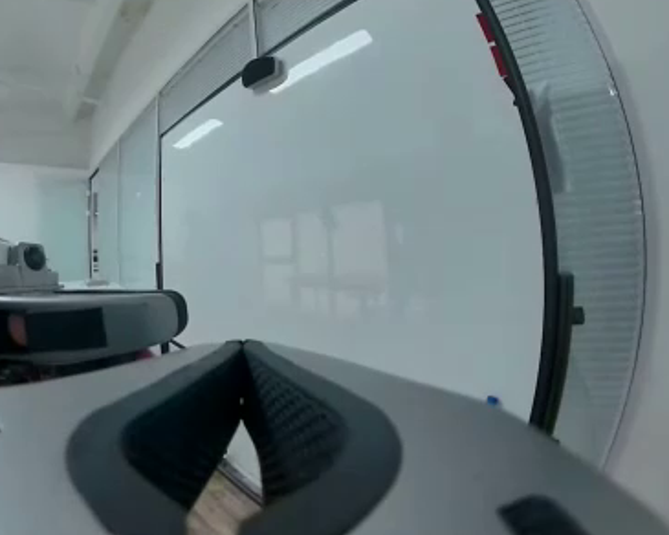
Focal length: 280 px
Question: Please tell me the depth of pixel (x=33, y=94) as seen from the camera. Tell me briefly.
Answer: 1.763 meters.

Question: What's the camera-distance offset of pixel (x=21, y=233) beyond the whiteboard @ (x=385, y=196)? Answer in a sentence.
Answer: I'd say 1.846 meters.

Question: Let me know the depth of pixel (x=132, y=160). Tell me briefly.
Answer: 1.904 meters, roughly.

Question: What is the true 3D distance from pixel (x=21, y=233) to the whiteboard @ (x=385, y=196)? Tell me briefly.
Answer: Approximately 4.871 meters.

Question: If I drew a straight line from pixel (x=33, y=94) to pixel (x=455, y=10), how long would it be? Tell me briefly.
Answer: Somewhere around 4.773 meters.

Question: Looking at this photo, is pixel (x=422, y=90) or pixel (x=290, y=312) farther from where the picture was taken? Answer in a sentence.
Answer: Pixel (x=290, y=312), it's more distant.

